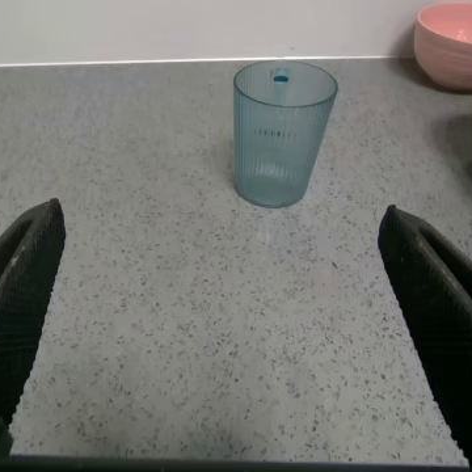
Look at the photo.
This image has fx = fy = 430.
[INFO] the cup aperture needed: 7.3 cm
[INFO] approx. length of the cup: 13.1 cm
